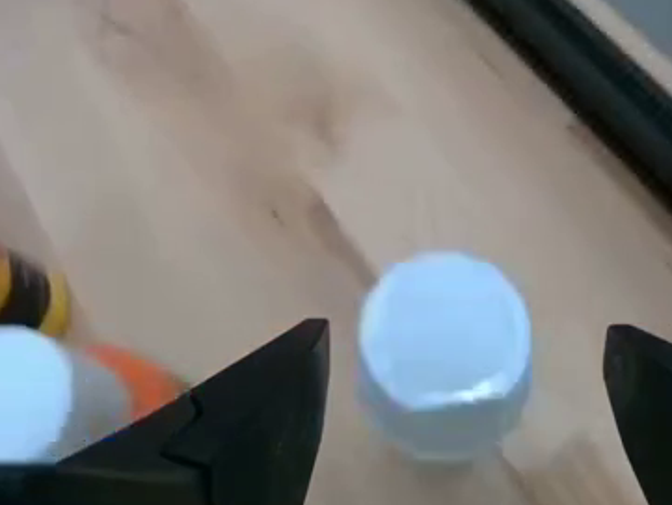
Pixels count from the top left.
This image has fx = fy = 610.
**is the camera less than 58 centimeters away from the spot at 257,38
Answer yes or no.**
Yes.

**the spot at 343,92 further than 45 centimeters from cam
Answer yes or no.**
No.

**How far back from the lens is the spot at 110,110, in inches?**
9.7 inches.

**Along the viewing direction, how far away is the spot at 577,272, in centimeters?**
19.0 centimeters.

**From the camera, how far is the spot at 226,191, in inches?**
8.8 inches.

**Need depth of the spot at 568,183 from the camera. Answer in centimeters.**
20.3 centimeters.

